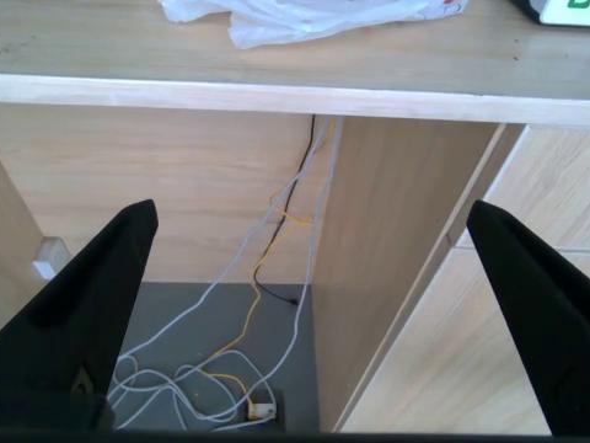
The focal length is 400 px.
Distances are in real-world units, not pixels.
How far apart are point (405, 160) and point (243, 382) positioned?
32.07 inches

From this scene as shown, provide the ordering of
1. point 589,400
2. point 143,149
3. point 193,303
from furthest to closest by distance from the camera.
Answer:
point 193,303
point 143,149
point 589,400

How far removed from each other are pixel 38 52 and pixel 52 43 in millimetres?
15

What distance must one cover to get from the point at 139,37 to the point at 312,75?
0.12m

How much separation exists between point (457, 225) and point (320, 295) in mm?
743

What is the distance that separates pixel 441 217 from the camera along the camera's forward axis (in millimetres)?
374

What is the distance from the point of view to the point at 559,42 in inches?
12.19

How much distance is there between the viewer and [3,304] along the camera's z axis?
920 mm

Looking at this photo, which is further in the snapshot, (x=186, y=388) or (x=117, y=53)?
(x=186, y=388)

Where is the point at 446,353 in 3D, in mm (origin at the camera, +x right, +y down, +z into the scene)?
(192, 167, 515)

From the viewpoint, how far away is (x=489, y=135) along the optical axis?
11.80 inches

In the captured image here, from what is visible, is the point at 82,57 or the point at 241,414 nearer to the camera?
the point at 82,57

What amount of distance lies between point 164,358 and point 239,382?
218mm

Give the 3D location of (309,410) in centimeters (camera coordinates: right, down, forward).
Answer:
(3.8, 48.7, 104.5)

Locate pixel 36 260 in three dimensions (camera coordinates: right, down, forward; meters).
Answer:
(-0.669, 0.101, 1.042)

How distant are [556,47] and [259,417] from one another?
99.2 centimetres

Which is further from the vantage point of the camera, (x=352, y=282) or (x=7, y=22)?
(x=352, y=282)

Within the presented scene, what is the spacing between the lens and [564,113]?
24.6 centimetres

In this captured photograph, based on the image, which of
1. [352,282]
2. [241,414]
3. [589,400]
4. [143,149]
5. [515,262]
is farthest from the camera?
[241,414]

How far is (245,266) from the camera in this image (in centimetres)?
119.6

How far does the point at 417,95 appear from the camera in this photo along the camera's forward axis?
234 mm

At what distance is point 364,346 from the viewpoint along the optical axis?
0.63 meters

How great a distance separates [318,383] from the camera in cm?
104.9
